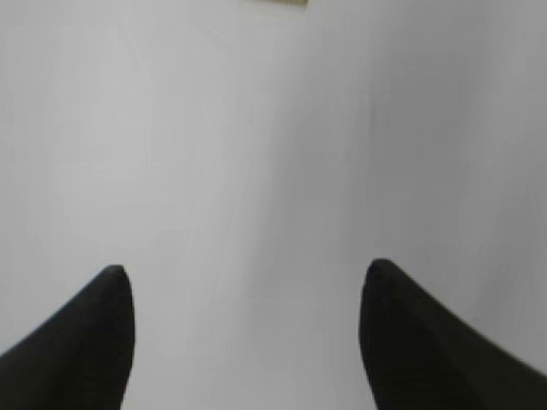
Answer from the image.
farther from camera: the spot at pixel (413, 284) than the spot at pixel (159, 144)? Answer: no
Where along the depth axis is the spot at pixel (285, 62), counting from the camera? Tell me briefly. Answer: The range from the camera to the spot at pixel (285, 62) is 9.7 inches.
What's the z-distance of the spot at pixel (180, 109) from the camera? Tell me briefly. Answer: The camera sees the spot at pixel (180, 109) at a depth of 9.9 inches.
